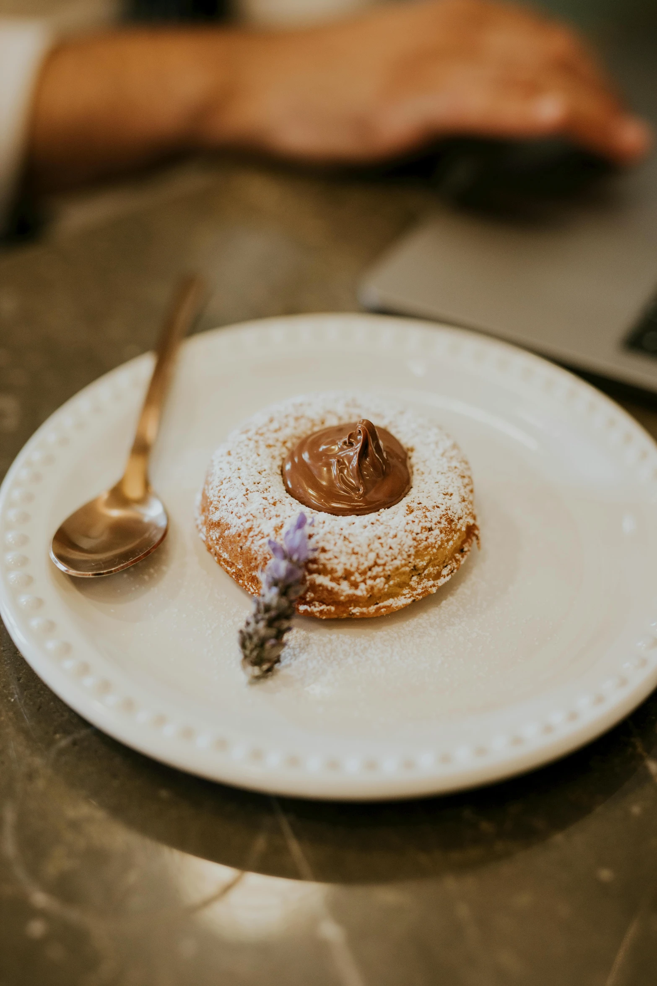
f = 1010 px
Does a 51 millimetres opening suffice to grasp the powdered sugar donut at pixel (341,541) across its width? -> Nope
